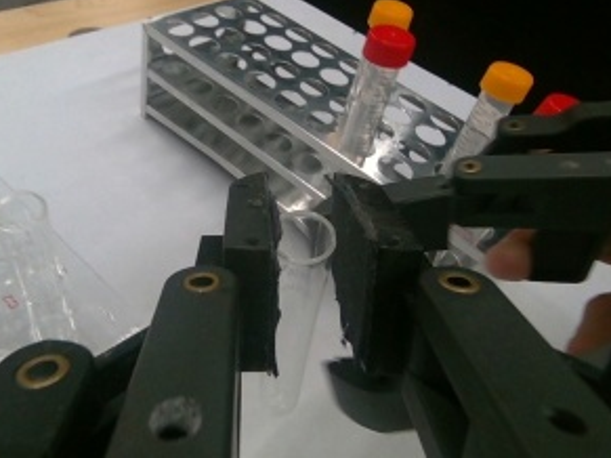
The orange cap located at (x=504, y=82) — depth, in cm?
Approximately 21.4 cm.
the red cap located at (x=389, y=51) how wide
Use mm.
I'd estimate 21 mm.
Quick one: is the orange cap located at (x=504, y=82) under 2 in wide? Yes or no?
Yes.
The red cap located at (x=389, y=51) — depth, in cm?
The depth is 19.5 cm.
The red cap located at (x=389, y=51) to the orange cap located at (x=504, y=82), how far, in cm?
6.4 cm
